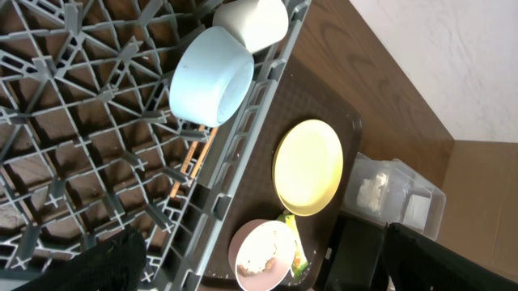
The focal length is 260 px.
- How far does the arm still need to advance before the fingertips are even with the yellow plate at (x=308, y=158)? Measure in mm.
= 384
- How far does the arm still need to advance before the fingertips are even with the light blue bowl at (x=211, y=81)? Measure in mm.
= 194
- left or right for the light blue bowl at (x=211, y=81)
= left
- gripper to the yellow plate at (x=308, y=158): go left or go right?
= right
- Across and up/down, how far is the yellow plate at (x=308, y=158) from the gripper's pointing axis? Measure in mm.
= right 93, down 178
